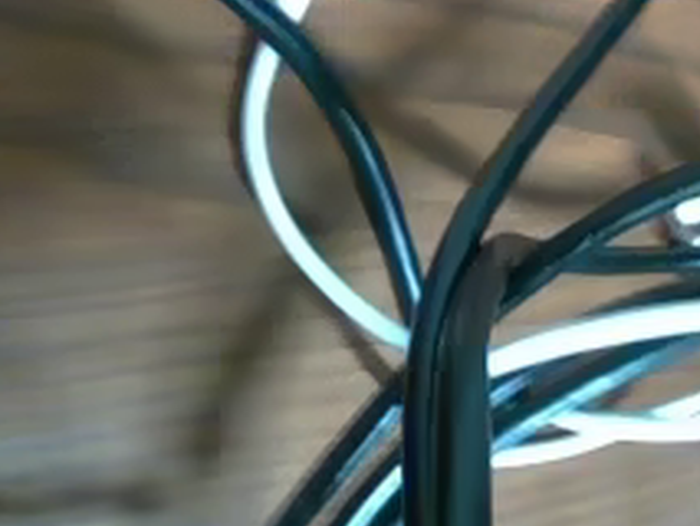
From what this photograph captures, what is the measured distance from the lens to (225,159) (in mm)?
153

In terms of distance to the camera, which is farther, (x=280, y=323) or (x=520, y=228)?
(x=520, y=228)

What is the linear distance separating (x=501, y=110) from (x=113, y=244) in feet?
0.223

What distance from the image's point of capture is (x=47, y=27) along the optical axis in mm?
140

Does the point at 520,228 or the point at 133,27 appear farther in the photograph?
the point at 520,228

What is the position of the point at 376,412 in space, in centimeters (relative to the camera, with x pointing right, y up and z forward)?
(0.4, -2.3, 16.6)

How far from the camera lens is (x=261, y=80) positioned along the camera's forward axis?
15.2cm

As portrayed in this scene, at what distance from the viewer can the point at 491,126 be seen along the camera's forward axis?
0.574ft

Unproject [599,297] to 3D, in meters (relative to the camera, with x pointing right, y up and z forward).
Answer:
(0.044, -0.006, 0.185)

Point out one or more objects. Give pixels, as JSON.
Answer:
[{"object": "thin black flexible cord", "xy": [422, 419]}]

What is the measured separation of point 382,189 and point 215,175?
0.026m

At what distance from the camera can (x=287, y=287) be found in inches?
6.22

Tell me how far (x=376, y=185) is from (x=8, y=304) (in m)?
0.055

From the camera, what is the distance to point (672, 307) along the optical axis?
0.558 feet

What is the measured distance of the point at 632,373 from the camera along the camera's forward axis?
17.5 cm

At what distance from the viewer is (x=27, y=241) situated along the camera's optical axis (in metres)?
0.140

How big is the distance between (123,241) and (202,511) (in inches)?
1.57
